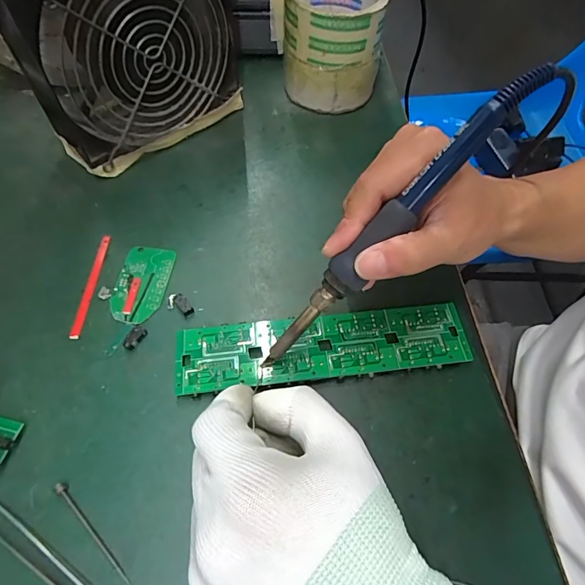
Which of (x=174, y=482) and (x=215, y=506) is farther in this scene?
(x=174, y=482)

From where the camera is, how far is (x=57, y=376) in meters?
0.258

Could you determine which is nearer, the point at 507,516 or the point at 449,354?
the point at 507,516

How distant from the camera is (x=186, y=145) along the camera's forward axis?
0.365m

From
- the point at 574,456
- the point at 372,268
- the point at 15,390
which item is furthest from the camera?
the point at 574,456

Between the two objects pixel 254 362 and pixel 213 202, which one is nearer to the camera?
pixel 254 362

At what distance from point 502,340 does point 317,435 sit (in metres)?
0.374

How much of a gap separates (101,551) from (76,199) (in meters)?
0.244

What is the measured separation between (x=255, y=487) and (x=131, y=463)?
11.1 cm

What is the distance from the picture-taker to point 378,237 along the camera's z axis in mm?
214

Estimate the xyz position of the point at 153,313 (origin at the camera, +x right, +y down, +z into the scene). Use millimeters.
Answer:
(-91, 14, 278)

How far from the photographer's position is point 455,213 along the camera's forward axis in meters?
0.214

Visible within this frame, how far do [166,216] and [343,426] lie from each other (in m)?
0.217

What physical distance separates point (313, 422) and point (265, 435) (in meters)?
0.032

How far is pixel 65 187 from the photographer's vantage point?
335 mm

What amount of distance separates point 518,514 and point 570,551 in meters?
0.150

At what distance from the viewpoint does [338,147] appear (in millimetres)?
373

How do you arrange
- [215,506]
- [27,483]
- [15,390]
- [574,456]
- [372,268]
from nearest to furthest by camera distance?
[215,506], [372,268], [27,483], [15,390], [574,456]

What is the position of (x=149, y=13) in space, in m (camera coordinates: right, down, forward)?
(-0.096, -0.187, 0.276)

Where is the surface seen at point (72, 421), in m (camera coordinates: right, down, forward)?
(-0.125, 0.073, 0.245)

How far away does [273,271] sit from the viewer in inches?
11.82

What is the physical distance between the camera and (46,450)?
0.237m

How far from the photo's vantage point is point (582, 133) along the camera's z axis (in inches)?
29.19
